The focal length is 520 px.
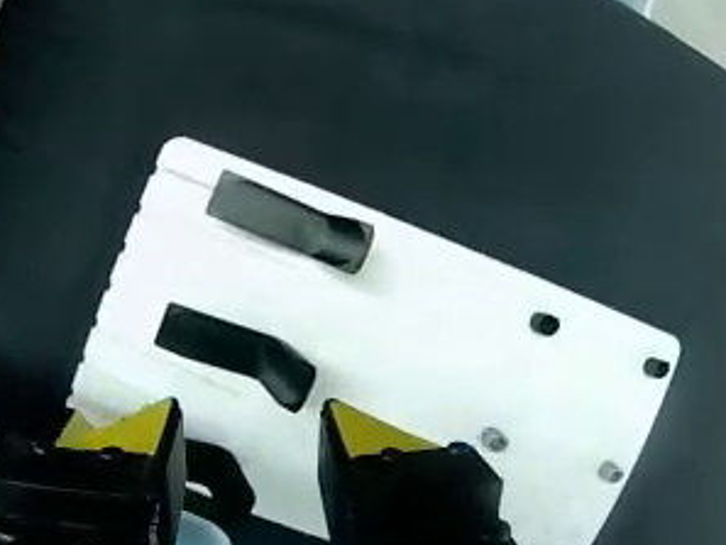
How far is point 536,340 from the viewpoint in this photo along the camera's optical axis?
24.5 cm

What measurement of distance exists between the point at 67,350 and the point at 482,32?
27.4cm

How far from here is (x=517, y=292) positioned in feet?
0.797

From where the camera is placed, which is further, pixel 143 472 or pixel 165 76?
pixel 165 76

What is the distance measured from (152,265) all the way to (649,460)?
30.2cm

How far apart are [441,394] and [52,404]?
0.198 meters

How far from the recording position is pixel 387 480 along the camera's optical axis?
93mm

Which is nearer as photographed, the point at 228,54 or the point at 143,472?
the point at 143,472

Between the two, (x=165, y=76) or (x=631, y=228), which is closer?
(x=165, y=76)

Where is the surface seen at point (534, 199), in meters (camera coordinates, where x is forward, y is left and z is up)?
(0.252, -0.088, 0.035)

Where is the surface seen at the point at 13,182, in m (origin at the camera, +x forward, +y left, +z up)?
(0.225, 0.184, 0.045)

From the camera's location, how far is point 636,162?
0.848ft

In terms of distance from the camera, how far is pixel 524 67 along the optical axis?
0.822 ft

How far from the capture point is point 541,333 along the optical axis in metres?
0.240

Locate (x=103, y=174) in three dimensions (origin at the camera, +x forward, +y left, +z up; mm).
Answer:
(230, 128, 48)

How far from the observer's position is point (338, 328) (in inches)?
9.26

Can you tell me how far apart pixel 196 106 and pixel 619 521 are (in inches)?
13.45

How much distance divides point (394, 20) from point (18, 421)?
0.243 m

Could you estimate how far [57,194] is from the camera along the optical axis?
228mm

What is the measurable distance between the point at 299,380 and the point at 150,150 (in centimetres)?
13.4

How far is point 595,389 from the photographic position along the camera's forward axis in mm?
249
